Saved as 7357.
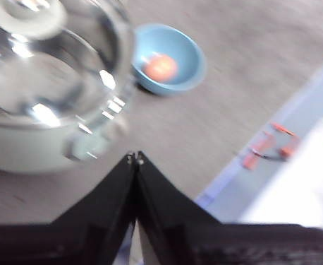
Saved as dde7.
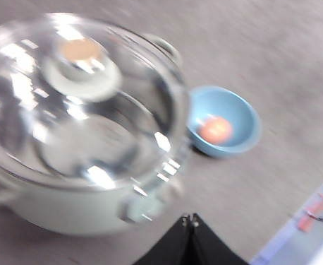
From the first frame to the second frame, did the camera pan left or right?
left
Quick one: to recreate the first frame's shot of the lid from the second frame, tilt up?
no
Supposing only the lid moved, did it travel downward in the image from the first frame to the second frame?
yes
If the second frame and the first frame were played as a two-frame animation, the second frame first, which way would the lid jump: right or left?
left
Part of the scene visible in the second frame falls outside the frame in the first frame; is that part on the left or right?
left
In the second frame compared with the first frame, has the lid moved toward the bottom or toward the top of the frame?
toward the bottom
